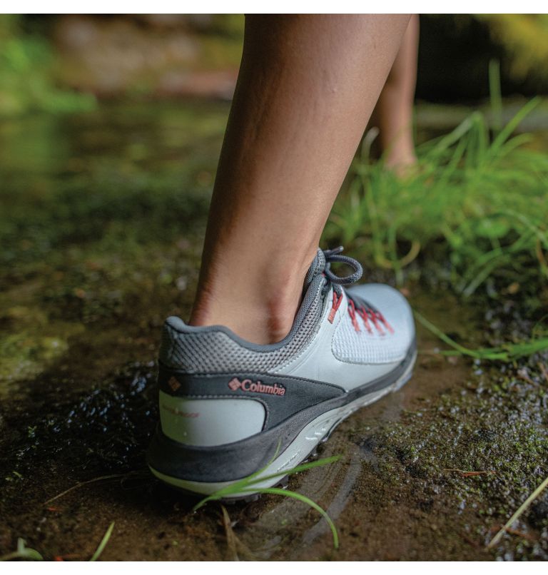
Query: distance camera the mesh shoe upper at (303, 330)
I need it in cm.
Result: 55.5 cm.
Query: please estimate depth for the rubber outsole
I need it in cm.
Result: 56.3 cm.
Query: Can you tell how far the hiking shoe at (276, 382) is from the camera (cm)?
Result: 54.4 cm.
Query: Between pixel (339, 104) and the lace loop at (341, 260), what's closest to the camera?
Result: Pixel (339, 104).
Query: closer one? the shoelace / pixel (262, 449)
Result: Pixel (262, 449).
